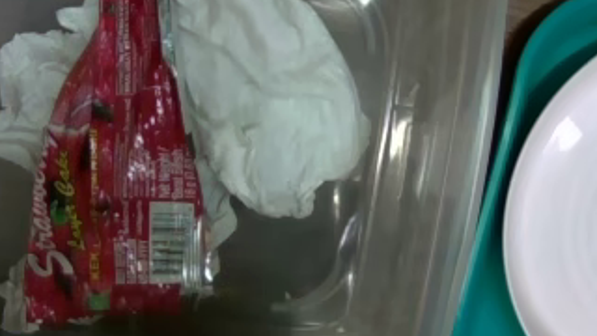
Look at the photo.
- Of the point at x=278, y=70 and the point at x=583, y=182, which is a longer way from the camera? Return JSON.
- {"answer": "point at x=583, y=182"}
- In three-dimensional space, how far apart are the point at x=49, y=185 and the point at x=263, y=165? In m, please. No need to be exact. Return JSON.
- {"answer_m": 0.08}
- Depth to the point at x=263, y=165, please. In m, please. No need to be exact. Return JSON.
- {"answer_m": 0.24}
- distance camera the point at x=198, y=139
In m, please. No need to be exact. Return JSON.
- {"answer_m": 0.24}
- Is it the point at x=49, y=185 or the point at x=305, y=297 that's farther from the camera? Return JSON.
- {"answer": "point at x=305, y=297"}
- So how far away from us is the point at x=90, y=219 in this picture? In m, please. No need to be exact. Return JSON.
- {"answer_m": 0.23}
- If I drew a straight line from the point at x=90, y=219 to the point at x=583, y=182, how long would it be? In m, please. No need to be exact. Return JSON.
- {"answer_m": 0.21}
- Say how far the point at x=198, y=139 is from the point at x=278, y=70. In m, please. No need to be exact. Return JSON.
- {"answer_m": 0.04}
